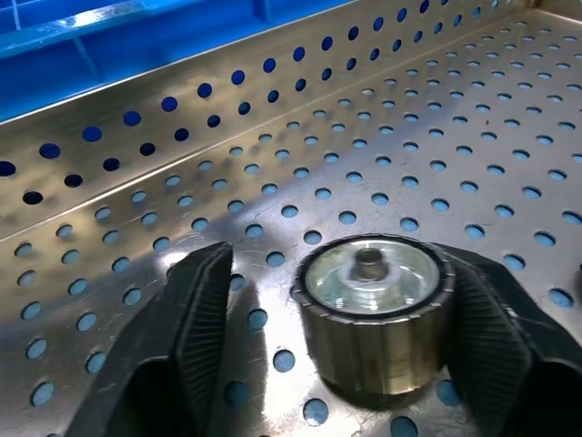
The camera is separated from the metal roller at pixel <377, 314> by 7.2 cm.
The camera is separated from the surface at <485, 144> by 14.8 cm.
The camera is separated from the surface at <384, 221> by 12.5 cm.
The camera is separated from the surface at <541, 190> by 12.8 cm.
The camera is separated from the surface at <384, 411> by 8.5 cm.
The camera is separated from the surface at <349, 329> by 7.2 cm.
